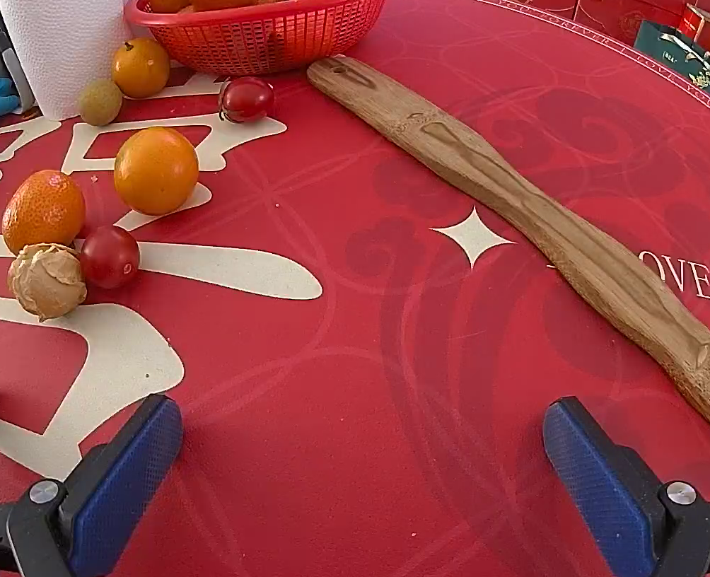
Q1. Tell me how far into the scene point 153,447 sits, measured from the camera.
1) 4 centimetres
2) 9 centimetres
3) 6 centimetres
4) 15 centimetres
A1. 2) 9 centimetres

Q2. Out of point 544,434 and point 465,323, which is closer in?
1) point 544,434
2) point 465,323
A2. 1) point 544,434

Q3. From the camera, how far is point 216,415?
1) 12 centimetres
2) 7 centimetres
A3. 1) 12 centimetres

